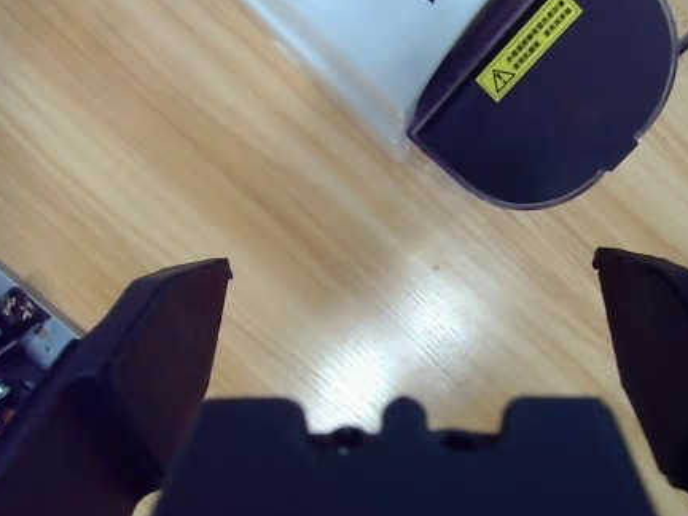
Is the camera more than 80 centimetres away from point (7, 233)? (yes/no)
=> no
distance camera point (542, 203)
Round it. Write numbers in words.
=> nineteen centimetres
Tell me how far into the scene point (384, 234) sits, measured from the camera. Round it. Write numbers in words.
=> thirty-six centimetres
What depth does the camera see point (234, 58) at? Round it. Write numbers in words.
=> thirty-six centimetres
